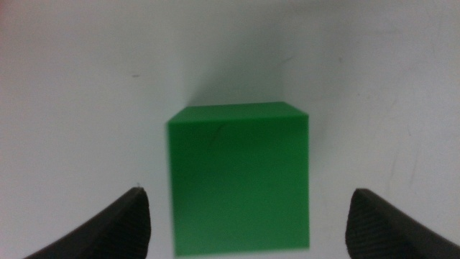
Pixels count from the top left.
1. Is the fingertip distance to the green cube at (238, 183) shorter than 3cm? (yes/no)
yes
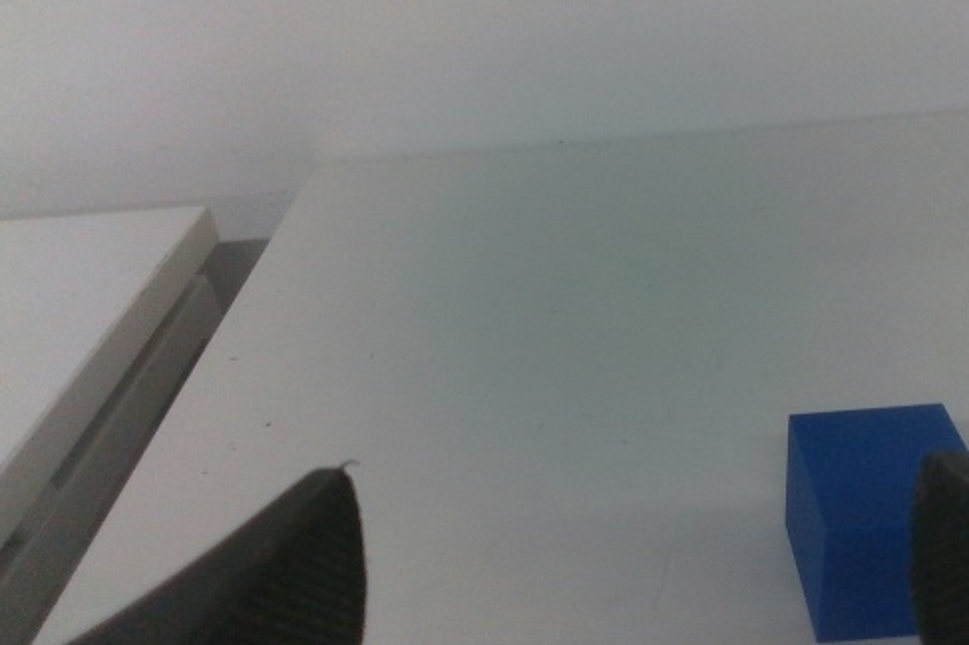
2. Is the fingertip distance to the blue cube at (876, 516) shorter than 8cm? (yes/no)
no
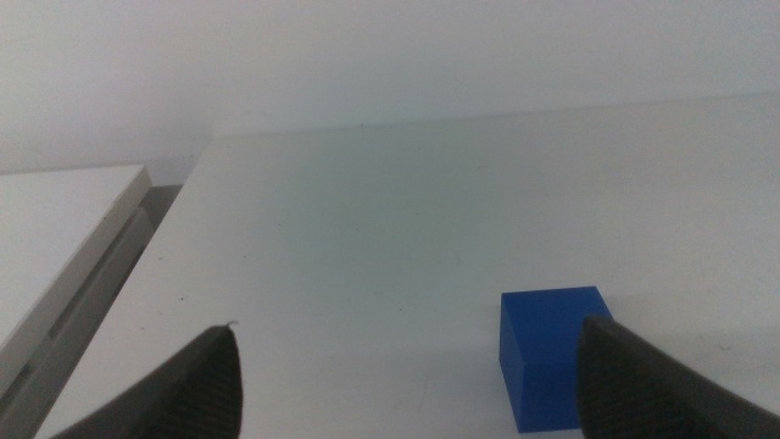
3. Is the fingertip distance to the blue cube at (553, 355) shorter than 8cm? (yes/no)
no
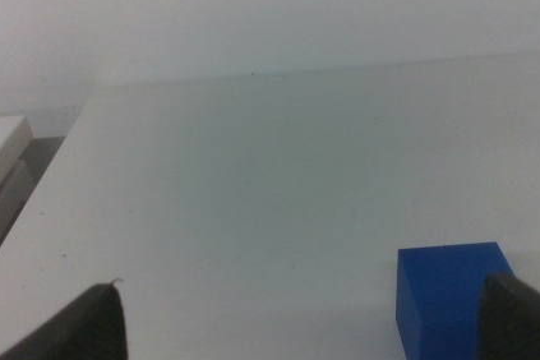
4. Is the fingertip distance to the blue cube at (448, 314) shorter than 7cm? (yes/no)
no
